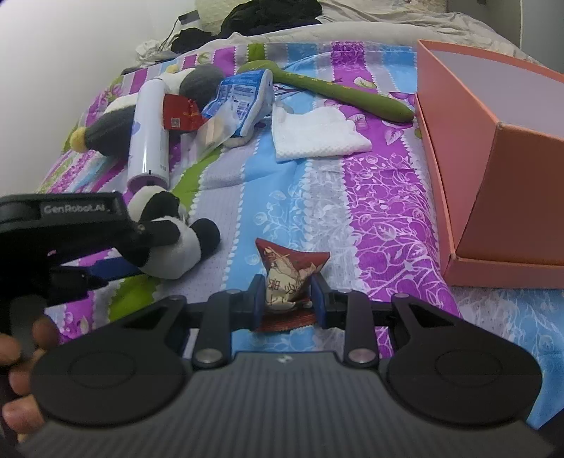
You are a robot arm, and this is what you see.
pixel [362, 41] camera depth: 51.5 centimeters
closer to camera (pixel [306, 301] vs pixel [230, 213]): pixel [306, 301]
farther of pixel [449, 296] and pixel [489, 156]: pixel [449, 296]
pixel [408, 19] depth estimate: 68.0 centimeters
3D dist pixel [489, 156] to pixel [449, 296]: 9.1 centimeters
